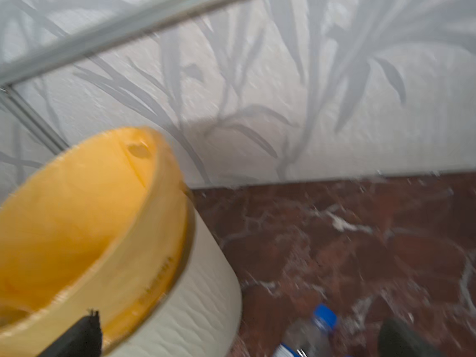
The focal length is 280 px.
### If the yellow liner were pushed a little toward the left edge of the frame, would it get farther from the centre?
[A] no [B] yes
B

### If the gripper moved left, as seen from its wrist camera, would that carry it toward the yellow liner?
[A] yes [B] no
A

